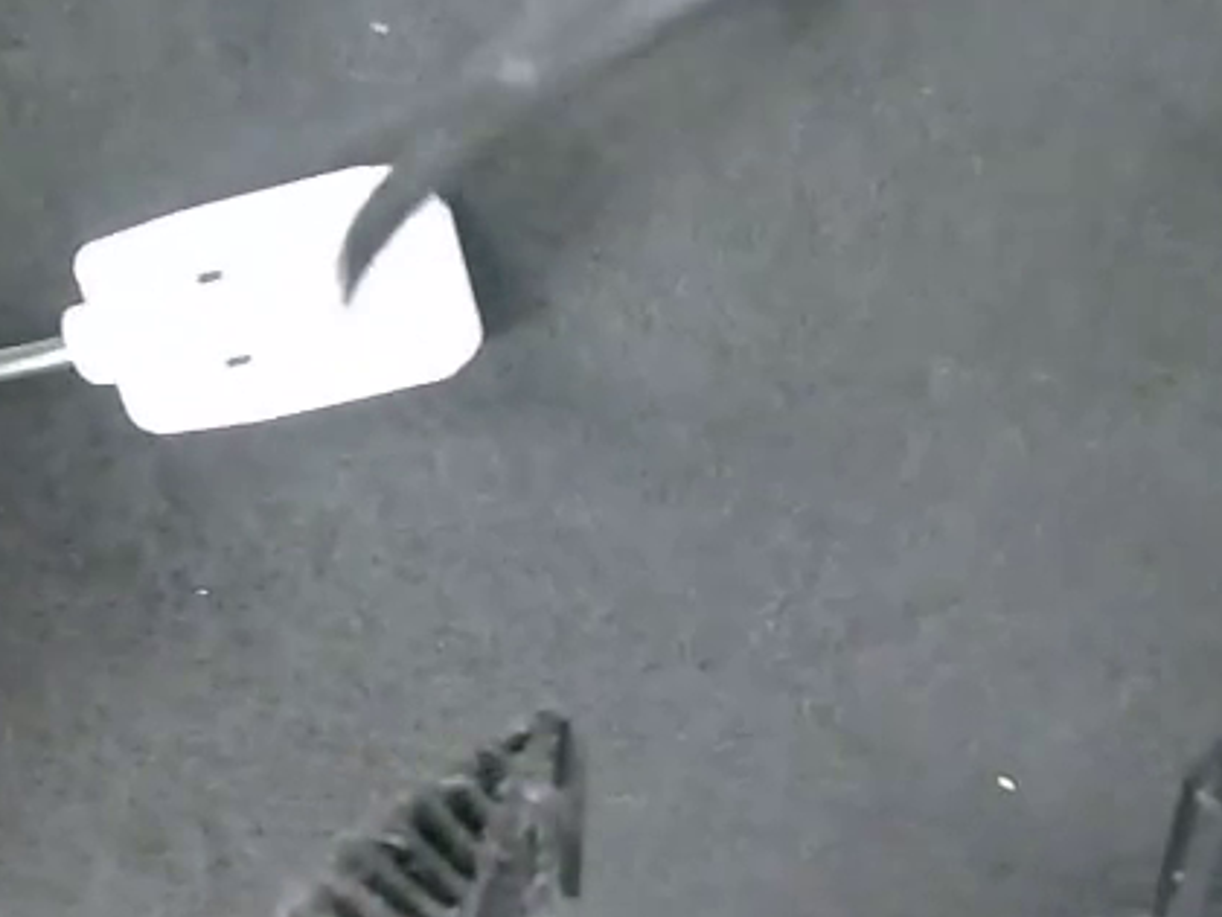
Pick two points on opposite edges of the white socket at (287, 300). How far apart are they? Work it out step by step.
True span: about 5.9 cm
Edges: (72, 354), (464, 256)
Span in the image = sqrt((464 - 72)^2 + (354 - 256)^2) = 404 px
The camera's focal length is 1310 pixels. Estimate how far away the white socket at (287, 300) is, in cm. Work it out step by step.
Depth = focal length * true span / span in the image = 1310 * 5.9 / 404 = 19.1 cm
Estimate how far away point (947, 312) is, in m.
0.197
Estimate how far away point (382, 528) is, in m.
0.215
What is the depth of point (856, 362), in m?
0.201
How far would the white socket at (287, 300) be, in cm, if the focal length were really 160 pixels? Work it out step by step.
Depth = focal length * true span / span in the image = 160 * 5.9 / 404 = 2.3 cm
